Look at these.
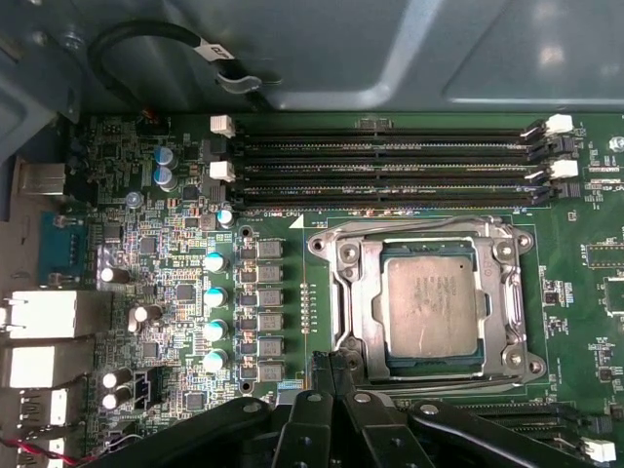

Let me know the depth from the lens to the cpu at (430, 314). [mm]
165 millimetres

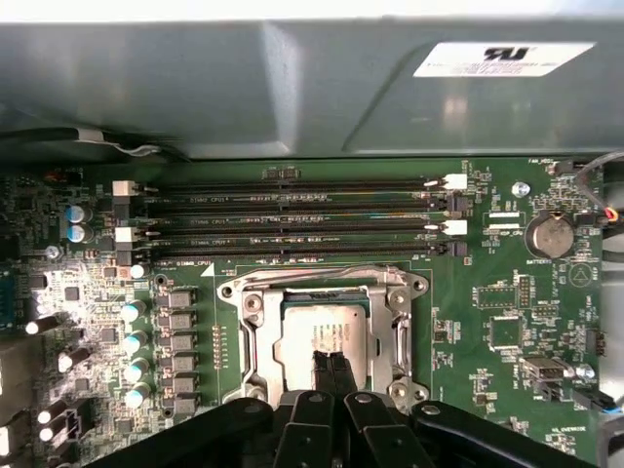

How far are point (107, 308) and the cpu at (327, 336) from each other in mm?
109 millimetres

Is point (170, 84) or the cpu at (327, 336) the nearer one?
point (170, 84)

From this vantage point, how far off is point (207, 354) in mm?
193 millimetres

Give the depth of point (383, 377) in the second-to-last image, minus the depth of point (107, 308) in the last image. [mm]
-27 millimetres

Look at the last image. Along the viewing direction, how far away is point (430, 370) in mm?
198 millimetres

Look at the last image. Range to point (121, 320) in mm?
190 millimetres

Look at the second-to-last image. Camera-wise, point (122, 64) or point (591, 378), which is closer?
point (122, 64)

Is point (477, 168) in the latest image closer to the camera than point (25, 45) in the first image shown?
no

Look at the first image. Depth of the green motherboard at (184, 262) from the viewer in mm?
173 millimetres

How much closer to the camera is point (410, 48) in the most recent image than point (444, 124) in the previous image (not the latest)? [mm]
111 millimetres

